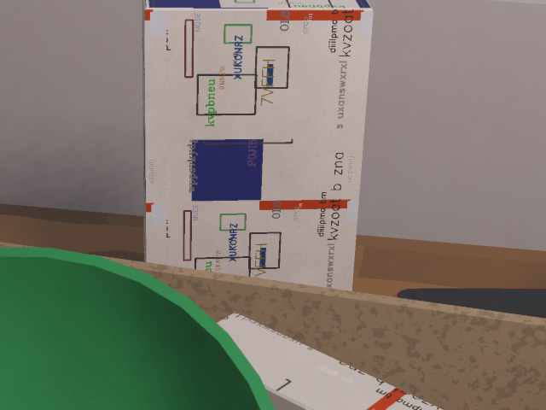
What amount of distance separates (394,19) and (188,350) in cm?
45.4

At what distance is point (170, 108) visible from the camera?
464 millimetres

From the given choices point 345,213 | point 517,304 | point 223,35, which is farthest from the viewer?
point 517,304

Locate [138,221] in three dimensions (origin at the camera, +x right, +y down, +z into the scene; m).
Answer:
(-0.072, 0.009, 0.666)

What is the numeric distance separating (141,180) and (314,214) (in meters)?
0.315

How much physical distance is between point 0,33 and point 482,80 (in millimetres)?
293

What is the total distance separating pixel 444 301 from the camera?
586 millimetres

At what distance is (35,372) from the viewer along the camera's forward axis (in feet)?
1.084

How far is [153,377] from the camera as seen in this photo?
315mm

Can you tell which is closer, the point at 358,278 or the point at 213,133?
the point at 213,133

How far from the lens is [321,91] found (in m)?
0.469

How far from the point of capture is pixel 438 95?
0.742m

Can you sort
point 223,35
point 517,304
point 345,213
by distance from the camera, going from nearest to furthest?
1. point 223,35
2. point 345,213
3. point 517,304

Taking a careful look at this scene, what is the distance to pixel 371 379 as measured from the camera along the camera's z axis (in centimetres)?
39.7

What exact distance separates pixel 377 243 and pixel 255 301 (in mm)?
203

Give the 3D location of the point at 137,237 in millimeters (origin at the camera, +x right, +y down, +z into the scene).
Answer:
(-71, 17, 649)

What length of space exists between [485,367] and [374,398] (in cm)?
8.0

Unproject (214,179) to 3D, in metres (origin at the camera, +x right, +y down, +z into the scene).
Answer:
(-0.023, -0.010, 0.479)

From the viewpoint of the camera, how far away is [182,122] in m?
0.467

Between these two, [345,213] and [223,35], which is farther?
[345,213]

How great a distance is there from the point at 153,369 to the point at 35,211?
0.373m

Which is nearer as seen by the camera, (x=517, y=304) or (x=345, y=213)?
(x=345, y=213)

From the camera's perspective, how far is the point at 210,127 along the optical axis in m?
0.470
